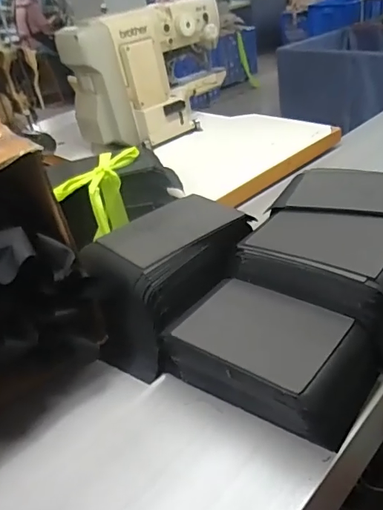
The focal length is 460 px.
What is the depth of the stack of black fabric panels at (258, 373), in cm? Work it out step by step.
Opposite edges: (178, 318), (363, 405)
True size ≈ 30.2 cm
Size in pixels = √((363 - 178)² + (405 - 318)²) = 204 px
Distance from the camera = focal length · true size / size in pixels = 460 · 30.2 / 204 = 68.1 cm
